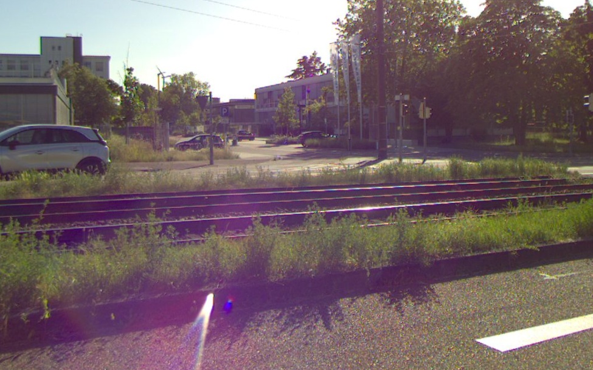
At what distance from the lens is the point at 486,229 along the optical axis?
22.7 feet

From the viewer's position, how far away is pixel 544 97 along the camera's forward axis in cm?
4459

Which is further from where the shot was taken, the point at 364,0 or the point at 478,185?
the point at 364,0

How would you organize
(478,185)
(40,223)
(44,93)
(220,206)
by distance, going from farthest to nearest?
(44,93)
(478,185)
(220,206)
(40,223)

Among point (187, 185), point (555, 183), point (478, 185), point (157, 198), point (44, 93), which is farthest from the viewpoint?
point (44, 93)

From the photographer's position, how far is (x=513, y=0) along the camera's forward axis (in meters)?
47.4

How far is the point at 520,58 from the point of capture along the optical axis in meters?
44.9

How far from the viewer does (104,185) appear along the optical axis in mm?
12470

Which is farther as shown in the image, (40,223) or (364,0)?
(364,0)

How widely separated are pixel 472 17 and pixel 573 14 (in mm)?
7492

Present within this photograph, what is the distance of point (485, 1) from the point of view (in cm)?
4826

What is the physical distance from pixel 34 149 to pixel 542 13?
43741 millimetres

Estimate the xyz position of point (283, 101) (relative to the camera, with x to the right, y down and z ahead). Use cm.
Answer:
(-152, -960, 7069)

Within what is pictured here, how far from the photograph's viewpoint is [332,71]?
193 feet

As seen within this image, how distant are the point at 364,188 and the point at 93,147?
7.25 metres

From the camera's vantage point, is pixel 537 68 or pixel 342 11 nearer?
pixel 537 68

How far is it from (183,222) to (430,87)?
52.2 metres

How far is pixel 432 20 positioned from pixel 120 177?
53.0m

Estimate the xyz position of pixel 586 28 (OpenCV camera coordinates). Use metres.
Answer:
(22.50, -11.67, 45.82)

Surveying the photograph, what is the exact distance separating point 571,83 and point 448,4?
18081 mm

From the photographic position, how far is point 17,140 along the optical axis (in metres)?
14.8

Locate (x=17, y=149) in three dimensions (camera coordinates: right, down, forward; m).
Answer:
(-6.92, -0.87, 14.77)

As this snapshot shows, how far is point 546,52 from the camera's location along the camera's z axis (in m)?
44.7
